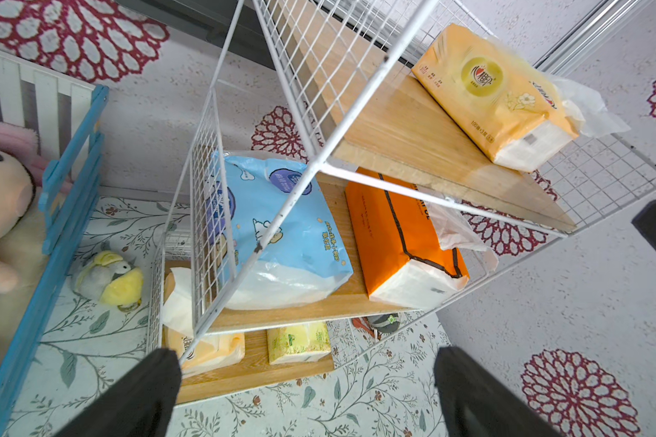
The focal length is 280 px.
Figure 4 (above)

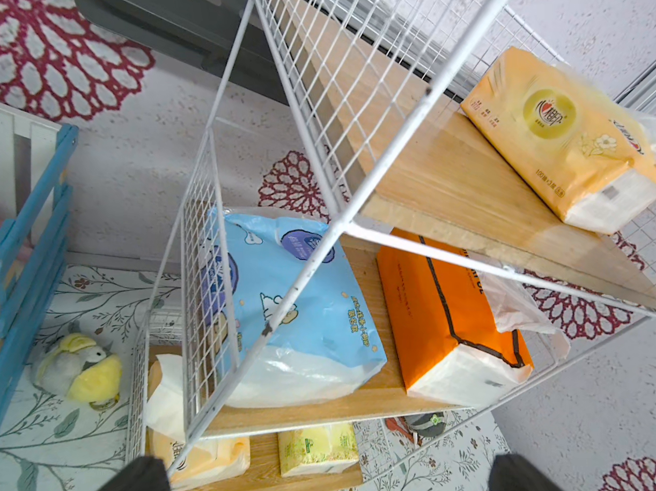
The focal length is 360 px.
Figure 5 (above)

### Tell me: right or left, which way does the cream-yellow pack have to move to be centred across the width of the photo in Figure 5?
left

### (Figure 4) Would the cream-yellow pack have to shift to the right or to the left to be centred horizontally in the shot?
left

